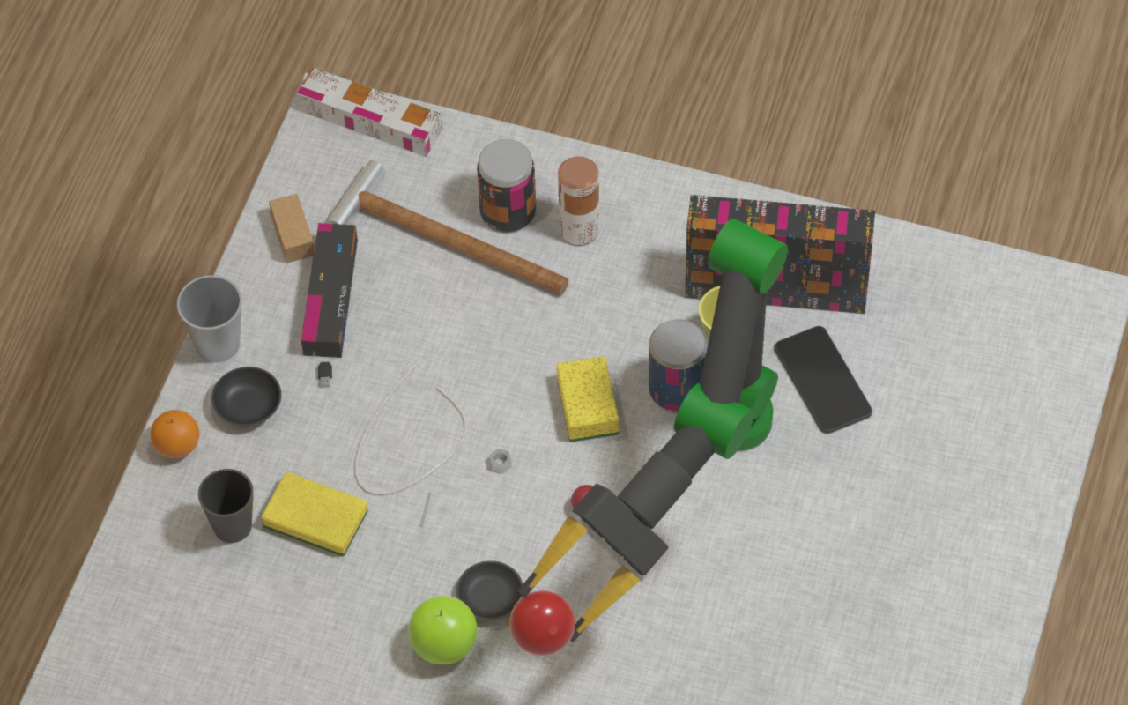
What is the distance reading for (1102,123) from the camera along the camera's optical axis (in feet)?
17.637

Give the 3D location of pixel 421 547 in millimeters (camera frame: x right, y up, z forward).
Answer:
(-177, -243, 4104)

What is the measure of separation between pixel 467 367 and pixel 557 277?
171 millimetres

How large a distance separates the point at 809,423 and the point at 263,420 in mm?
695

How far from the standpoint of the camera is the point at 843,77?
17.836 feet

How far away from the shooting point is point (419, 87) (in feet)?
17.848

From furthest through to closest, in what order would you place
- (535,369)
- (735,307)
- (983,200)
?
(983,200)
(535,369)
(735,307)

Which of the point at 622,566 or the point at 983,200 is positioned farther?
the point at 983,200

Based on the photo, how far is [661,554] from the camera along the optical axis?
385.2 centimetres

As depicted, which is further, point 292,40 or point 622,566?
point 292,40

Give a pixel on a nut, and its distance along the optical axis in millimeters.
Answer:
(500, 466), 4149 millimeters

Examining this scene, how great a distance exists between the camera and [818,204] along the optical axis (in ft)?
14.353

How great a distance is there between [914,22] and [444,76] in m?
0.789

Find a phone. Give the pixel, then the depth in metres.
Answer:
(823, 379), 4.217 metres

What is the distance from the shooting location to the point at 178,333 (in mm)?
5187

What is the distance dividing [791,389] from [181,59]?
165.6 centimetres

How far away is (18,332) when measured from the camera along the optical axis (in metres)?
5.193

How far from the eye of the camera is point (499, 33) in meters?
5.499

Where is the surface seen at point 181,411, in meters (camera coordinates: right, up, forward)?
(-0.483, -0.075, 4.159)
